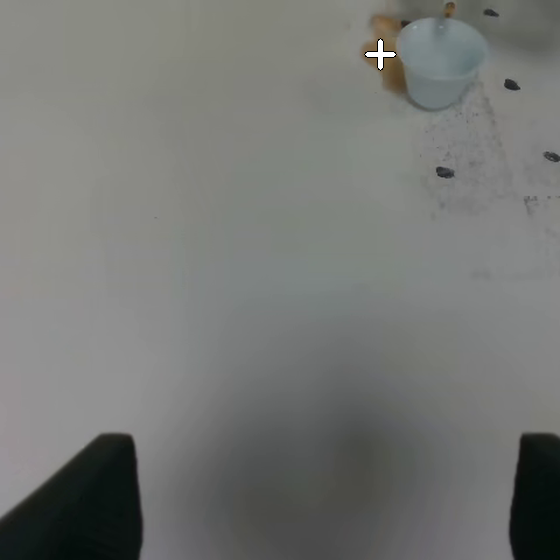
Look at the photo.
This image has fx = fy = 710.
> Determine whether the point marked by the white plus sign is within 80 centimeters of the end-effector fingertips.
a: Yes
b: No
a
